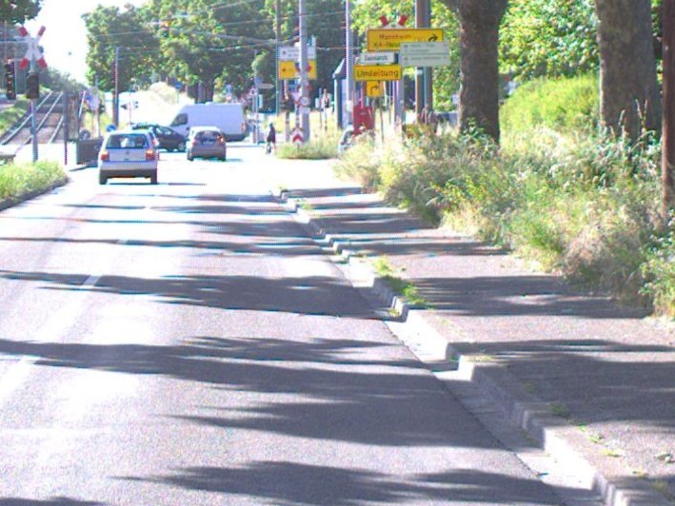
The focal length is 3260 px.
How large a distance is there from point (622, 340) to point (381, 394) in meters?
3.39

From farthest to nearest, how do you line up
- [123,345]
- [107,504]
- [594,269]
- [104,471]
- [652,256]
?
[594,269], [652,256], [123,345], [104,471], [107,504]

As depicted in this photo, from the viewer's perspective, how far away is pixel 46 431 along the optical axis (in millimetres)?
16020

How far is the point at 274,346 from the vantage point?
73.5 feet

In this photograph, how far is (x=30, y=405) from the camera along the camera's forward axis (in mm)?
17378

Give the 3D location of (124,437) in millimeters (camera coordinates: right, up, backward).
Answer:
(-1023, -877, -15616)

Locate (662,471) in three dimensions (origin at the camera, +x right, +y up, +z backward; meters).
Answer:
(1.33, -0.89, -13.49)

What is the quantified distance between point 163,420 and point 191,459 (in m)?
1.95

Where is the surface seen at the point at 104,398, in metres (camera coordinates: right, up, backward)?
(-1.29, -0.80, -18.04)

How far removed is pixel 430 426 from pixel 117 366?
442 cm

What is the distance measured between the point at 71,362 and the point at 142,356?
721 mm

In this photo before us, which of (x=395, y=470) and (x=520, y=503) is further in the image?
(x=395, y=470)

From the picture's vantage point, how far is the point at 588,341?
69.8 ft

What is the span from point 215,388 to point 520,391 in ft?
5.92

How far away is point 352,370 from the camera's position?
19987 millimetres

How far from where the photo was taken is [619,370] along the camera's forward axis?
1845cm

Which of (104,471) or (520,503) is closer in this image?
(520,503)

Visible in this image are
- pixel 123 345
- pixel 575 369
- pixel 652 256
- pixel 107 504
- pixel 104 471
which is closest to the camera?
pixel 107 504

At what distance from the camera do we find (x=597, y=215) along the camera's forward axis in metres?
32.1

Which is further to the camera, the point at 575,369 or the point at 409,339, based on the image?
the point at 409,339

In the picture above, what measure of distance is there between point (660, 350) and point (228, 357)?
286 cm

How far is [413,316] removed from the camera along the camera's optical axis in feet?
85.1

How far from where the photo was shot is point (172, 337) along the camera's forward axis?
23.4 meters
